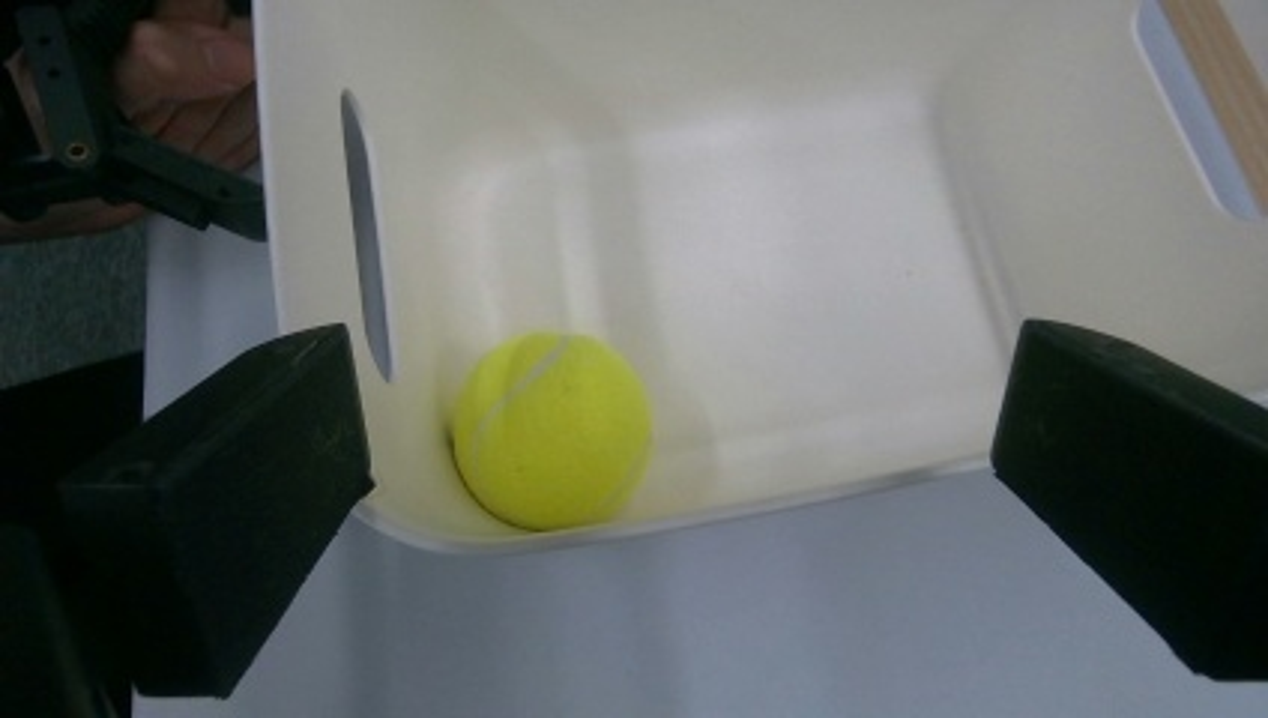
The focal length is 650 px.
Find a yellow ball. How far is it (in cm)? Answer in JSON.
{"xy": [551, 432], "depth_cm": 20.7}
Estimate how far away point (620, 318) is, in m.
0.28
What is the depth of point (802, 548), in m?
0.25
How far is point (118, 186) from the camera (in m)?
0.17
